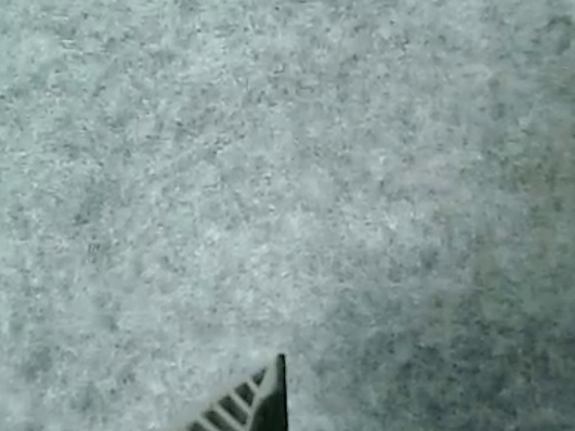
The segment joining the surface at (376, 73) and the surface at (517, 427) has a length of 7.9cm.
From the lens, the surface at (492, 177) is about 13.5cm away.
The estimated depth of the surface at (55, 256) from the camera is 15.4cm.
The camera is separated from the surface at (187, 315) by 14.7cm.
